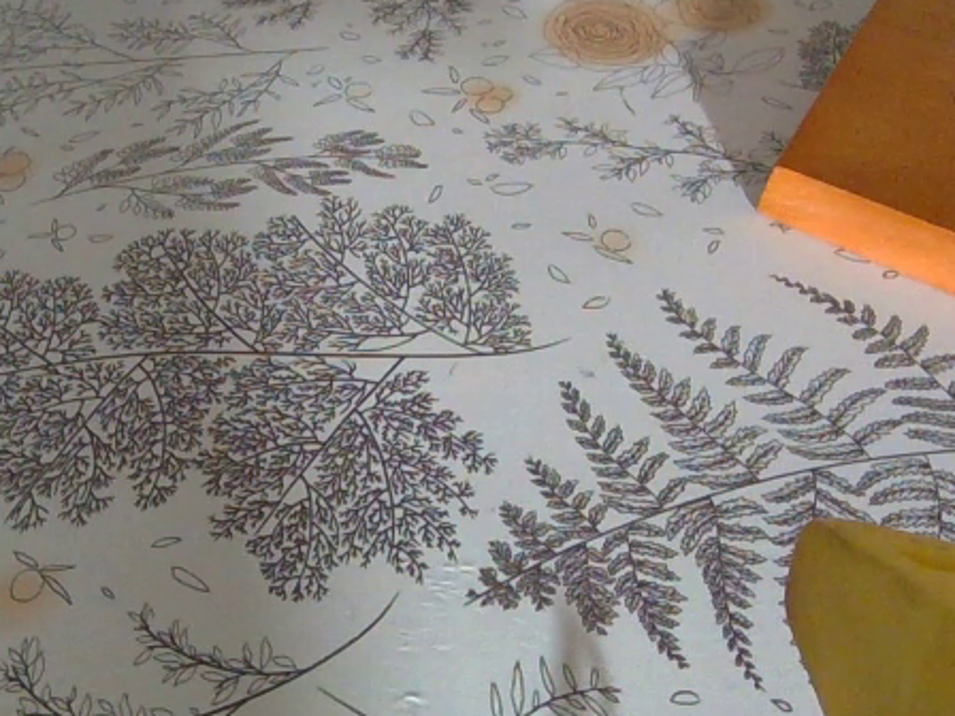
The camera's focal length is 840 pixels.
Measured at the fingertips, my distance to the orange block located at (924, 126) is 7.8 inches.
